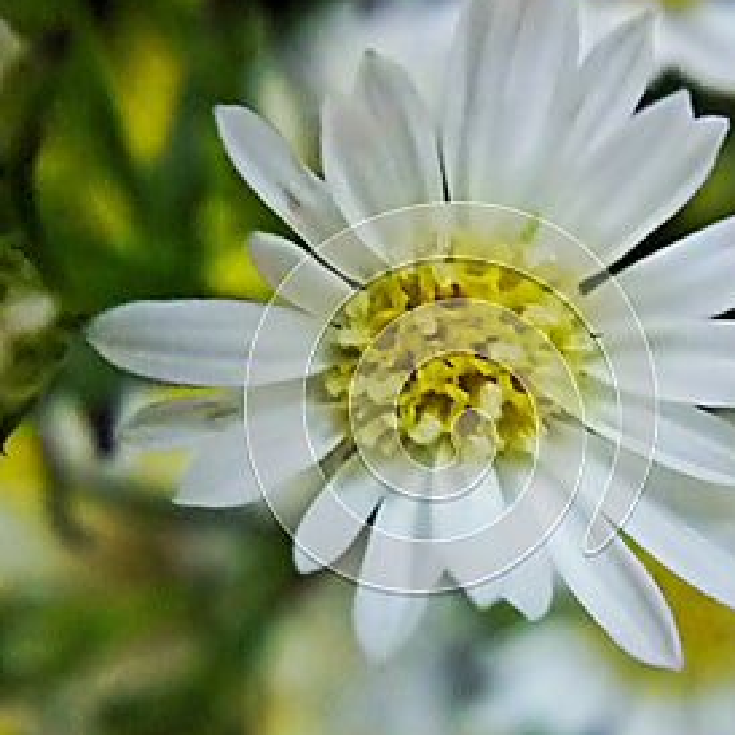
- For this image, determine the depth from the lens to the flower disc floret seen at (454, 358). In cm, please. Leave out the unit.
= 5.2
